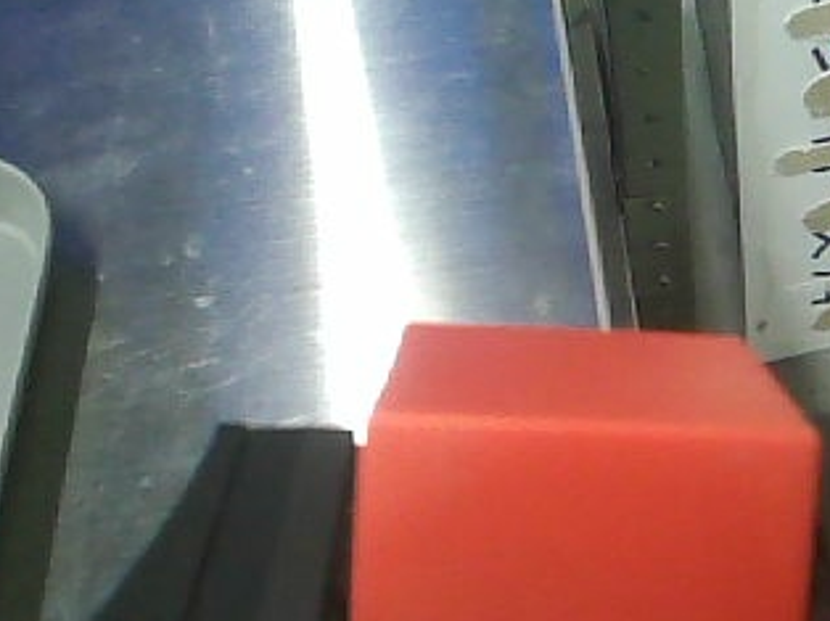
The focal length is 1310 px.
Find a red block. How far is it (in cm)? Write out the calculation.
Pixel: (588, 503)
Opposite edges: (355, 574), (807, 593)
Span in pixels = sqrt((807 - 355)^2 + (593 - 574)^2) = 452 px
Physical span ≈ 3.1 cm
Depth = focal length * physical span / span in pixels = 1310 * 3.1 / 452 = 9.0 cm
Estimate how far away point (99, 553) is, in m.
0.282
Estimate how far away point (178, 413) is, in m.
0.302
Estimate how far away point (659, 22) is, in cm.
84.9
